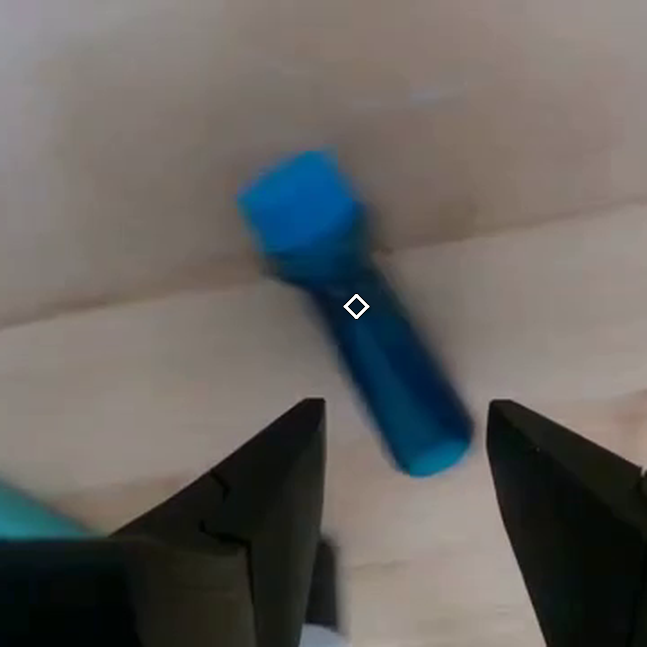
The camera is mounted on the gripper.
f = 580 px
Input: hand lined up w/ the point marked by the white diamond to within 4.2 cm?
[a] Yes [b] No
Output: a
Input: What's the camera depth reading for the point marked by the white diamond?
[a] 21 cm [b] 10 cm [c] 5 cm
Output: b
